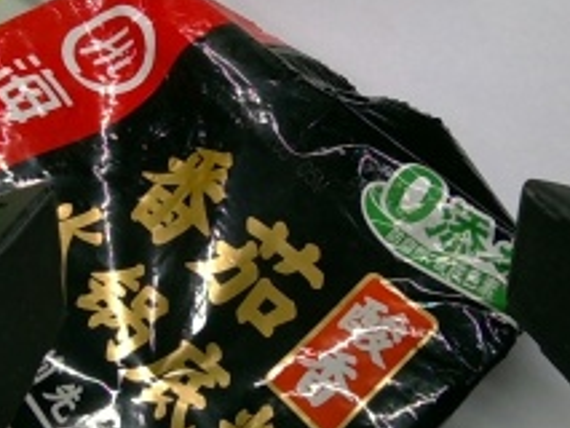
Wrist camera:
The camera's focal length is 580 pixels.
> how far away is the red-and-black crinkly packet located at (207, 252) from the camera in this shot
Approximately 0.120 meters
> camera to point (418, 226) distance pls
Approximately 0.124 meters
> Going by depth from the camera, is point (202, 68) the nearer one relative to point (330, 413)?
Nope
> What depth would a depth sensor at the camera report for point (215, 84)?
Approximately 0.136 meters
